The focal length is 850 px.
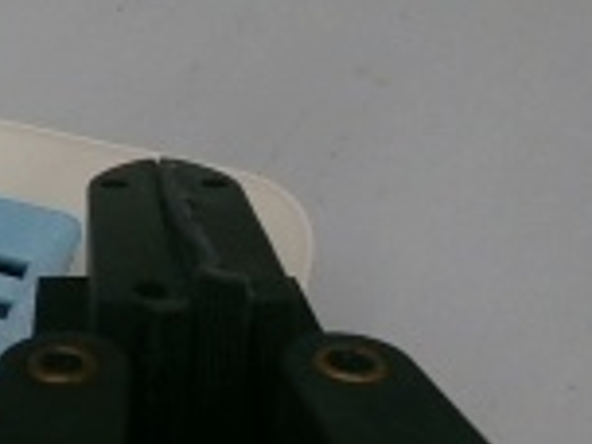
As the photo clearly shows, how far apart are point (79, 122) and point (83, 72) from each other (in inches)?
0.53

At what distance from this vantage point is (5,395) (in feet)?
0.215

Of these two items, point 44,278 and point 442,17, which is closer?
point 44,278

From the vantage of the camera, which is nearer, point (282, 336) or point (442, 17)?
point (282, 336)

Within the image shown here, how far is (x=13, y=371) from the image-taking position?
0.069 metres

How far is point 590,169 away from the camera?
167 mm

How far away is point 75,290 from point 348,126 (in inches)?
3.50

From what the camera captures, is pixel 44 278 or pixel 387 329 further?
pixel 387 329

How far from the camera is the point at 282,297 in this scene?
8.4 centimetres

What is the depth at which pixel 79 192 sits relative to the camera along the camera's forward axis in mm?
122

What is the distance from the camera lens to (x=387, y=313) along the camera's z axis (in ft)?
0.472

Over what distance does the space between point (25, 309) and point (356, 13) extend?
10.3 cm

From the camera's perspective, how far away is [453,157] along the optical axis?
0.164 metres

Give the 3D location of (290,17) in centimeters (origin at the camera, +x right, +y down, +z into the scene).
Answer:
(-0.2, -4.2, 17.9)

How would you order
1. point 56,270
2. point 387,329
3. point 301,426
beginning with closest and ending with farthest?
1. point 301,426
2. point 56,270
3. point 387,329

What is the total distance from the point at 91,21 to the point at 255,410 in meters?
0.116

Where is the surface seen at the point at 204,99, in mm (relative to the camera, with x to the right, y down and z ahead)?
(-18, -24, 164)

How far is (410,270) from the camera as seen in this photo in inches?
5.88

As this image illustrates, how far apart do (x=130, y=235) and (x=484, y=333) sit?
7.2 centimetres

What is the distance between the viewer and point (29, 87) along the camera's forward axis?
16.2 cm

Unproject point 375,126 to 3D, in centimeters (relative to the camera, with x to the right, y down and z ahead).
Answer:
(1.4, -1.8, 16.6)

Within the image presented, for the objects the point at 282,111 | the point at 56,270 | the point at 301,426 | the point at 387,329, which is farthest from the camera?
the point at 282,111

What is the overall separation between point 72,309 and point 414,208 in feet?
0.279
